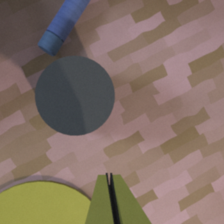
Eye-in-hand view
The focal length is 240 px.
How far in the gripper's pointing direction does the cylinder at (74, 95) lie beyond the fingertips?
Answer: 3.5 centimeters
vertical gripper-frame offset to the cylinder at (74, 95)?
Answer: up: 3.2 centimeters
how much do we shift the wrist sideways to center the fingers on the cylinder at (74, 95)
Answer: left: 1.6 centimeters
